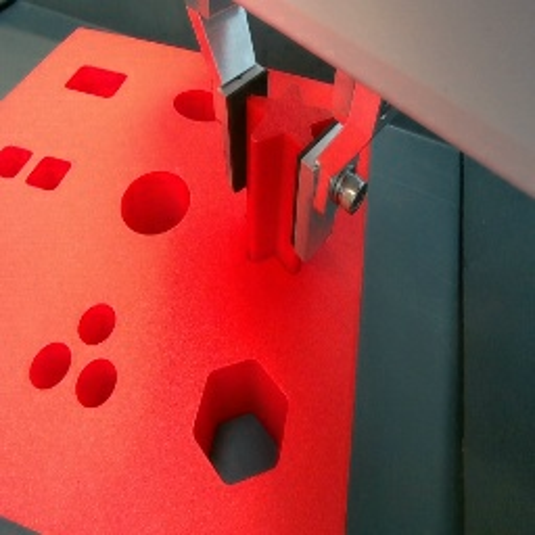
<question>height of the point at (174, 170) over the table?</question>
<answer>It's 0.049 m up.</answer>
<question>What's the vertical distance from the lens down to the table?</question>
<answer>It's 0.172 m up.</answer>
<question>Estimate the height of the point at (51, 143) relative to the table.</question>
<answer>It's 0.049 m up.</answer>
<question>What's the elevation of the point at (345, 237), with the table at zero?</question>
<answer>Its height is 0.049 m.</answer>
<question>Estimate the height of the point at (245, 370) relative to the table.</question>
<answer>It's 0.042 m up.</answer>
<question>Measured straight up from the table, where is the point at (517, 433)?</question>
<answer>It's 0.028 m up.</answer>
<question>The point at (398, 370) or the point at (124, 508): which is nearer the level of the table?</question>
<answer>The point at (398, 370) is lower.</answer>
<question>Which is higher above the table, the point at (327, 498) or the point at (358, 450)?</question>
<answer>It's the point at (327, 498).</answer>
